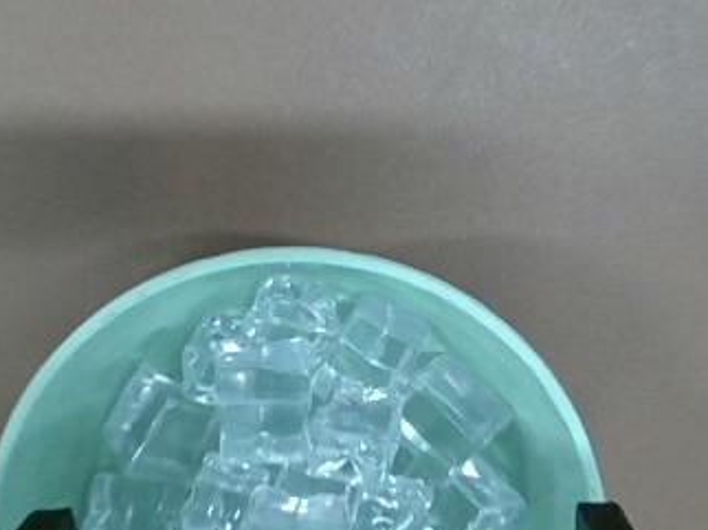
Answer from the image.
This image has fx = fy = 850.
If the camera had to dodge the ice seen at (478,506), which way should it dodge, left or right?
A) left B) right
A
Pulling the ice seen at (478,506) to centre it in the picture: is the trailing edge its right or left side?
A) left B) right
B
